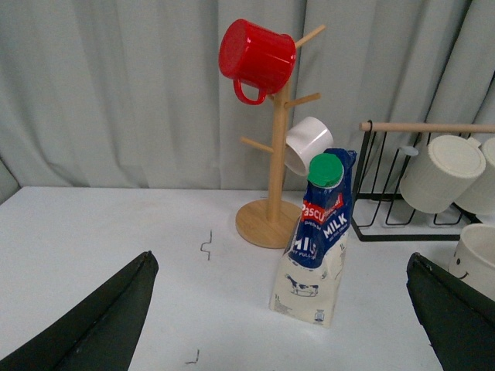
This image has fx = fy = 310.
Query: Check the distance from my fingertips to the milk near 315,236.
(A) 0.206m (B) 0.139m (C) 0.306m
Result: (A) 0.206m
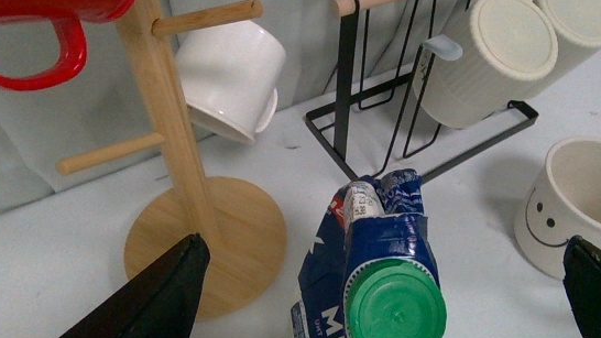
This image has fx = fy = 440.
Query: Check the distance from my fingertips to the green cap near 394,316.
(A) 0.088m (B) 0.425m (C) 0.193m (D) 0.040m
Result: (D) 0.040m
